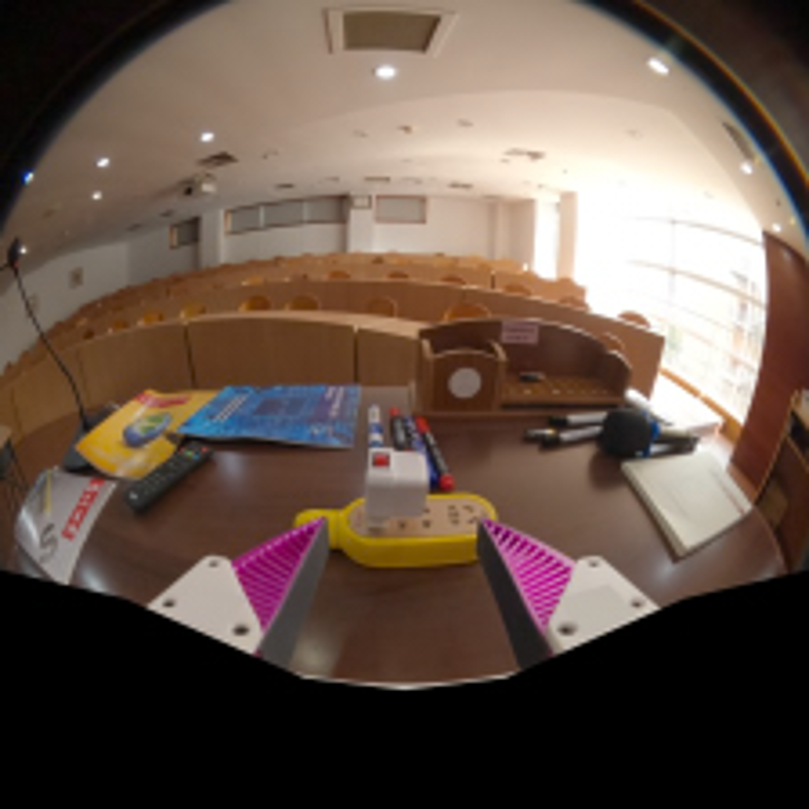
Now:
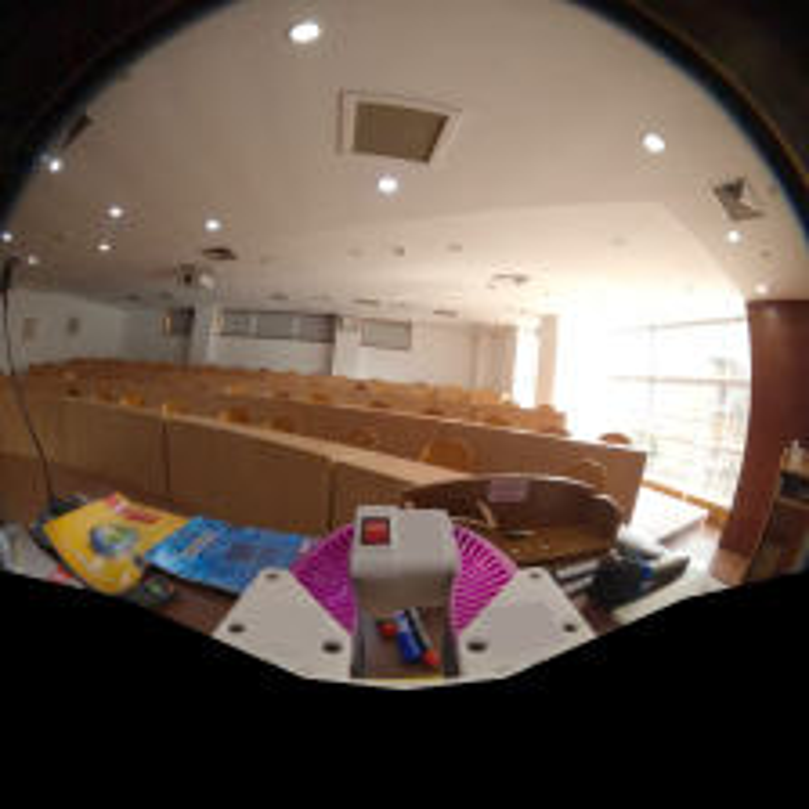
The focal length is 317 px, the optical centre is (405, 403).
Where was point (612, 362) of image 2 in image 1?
[633, 246]
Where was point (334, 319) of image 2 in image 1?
[344, 200]
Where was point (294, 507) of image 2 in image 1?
[320, 380]
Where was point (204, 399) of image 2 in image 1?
[220, 296]
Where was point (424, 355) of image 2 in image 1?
[441, 227]
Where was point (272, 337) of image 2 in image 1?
[283, 225]
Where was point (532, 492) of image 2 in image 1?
[543, 337]
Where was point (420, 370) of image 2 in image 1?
[438, 241]
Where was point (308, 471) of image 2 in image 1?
[331, 342]
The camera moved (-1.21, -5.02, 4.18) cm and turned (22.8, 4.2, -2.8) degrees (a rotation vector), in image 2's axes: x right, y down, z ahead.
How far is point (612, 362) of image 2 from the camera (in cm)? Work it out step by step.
Same point in image 1: (633, 246)
Lens distortion: too large to triangulate
Depth by eye: about 442.5 cm
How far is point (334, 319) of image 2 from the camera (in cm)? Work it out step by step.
Same point in image 1: (344, 200)
Lens distortion: too large to triangulate
Depth by eye: about 670.8 cm
